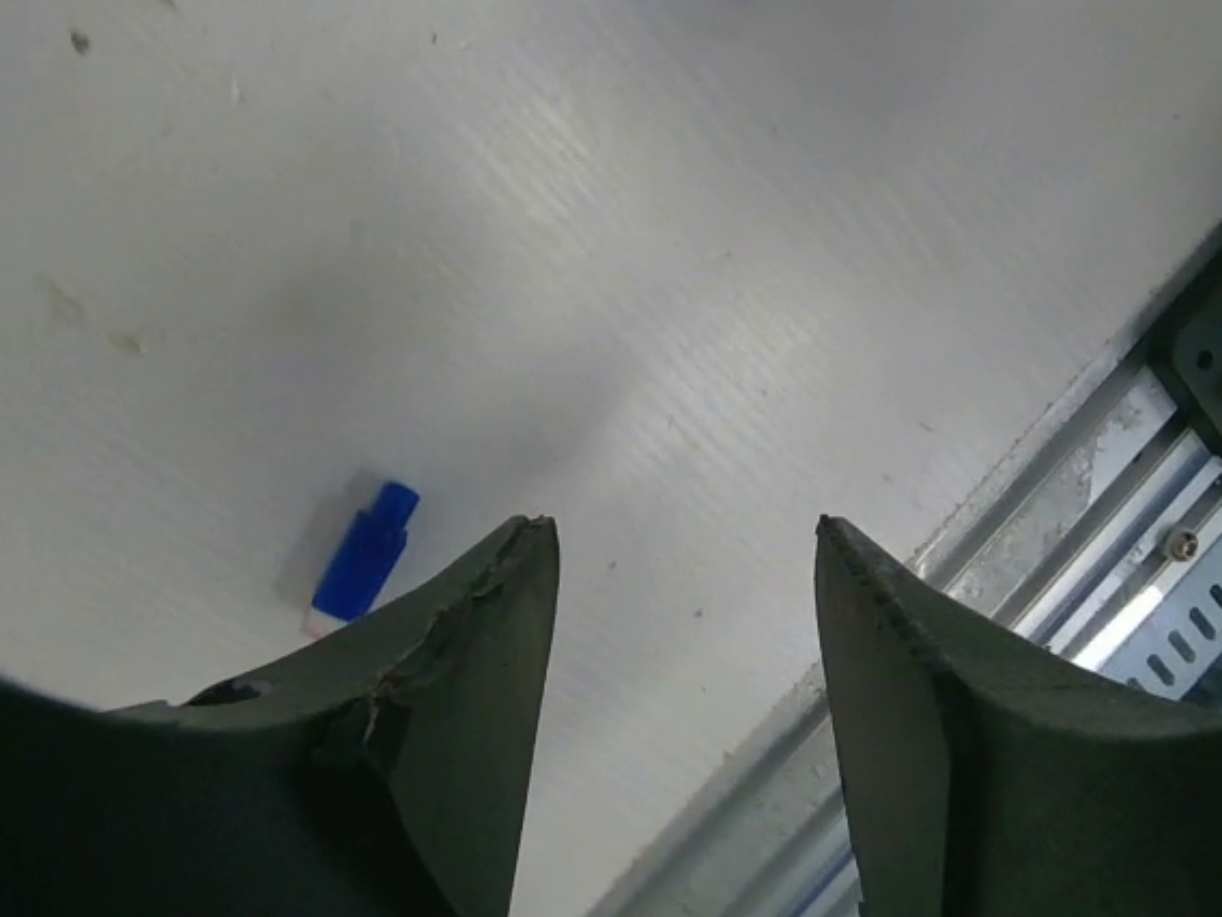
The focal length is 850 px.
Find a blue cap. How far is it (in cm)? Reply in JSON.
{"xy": [373, 545], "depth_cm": 19.7}
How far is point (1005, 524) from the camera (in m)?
0.257
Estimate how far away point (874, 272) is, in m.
0.226
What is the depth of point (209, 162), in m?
0.178
